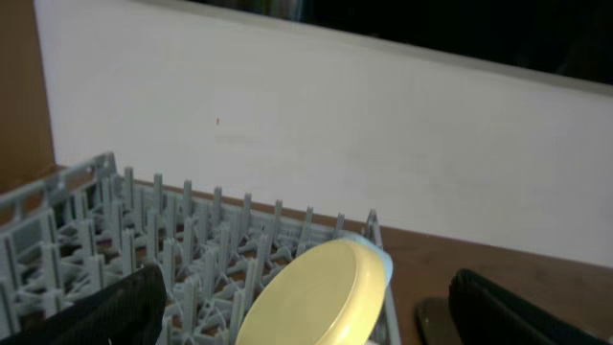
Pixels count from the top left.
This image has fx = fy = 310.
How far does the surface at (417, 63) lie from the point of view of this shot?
0.58 meters

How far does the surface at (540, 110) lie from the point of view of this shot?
0.60 meters

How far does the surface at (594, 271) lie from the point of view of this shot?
0.69 meters

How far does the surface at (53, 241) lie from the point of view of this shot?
0.44 meters

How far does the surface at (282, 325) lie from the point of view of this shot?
0.29 meters

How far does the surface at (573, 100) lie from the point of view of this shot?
0.59 meters

